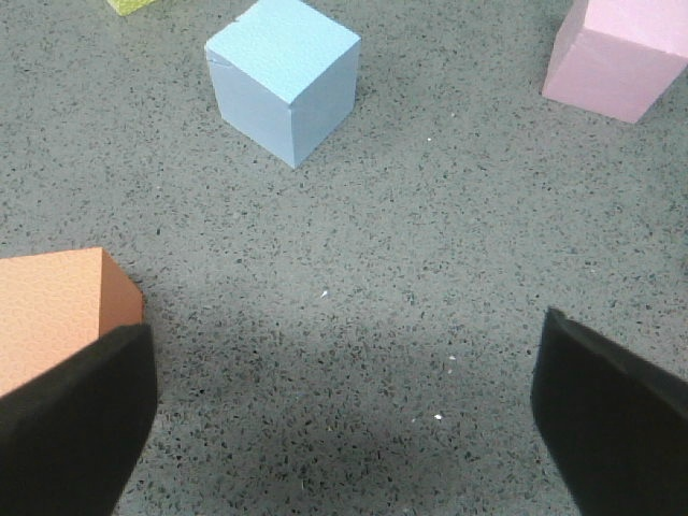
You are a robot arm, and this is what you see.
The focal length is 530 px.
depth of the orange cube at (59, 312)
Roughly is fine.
About 21 cm.
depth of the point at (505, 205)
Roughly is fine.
About 31 cm.
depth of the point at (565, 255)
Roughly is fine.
About 30 cm.
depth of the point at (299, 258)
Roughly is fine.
About 29 cm.
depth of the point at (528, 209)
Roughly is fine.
About 31 cm.
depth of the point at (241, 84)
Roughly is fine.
About 28 cm.
